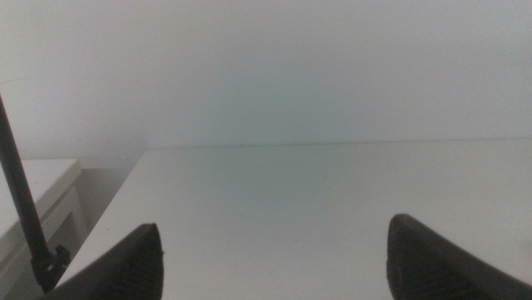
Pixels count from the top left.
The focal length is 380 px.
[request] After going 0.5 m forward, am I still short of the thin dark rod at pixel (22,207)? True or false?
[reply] False.
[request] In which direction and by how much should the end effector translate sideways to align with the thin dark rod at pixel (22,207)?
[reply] Left by 0.287 m.
